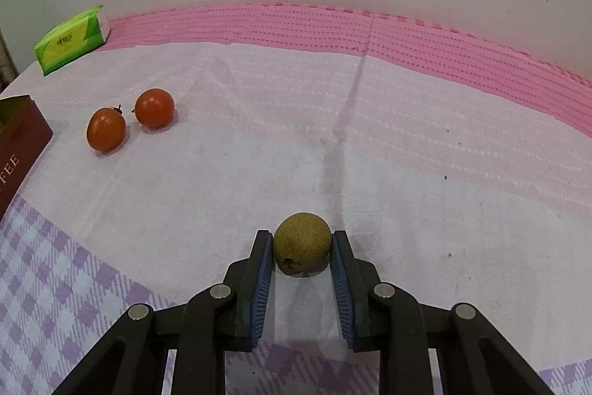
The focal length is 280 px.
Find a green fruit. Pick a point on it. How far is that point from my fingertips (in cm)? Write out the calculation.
Where the fingertips would meet: pixel (302, 243), depth ≈ 12.9 cm
Green fruit: pixel (303, 238), depth ≈ 11.0 cm
Ahead = object depth − fingertip depth = 11.0 − 12.9 = -1.9 cm
Right of the fingertips ≈ 0.0 cm
Down from the fingertips ≈ -0.8 cm
Straight-line distance = √(ahead² + right² + down²) = √((-1.9)² + 0.0² + (-0.8)²) = 2.1 cm
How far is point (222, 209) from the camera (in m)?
0.143
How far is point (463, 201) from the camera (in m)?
0.143
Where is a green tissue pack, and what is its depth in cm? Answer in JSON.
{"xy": [83, 32], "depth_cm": 29.7}
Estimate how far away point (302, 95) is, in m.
0.207
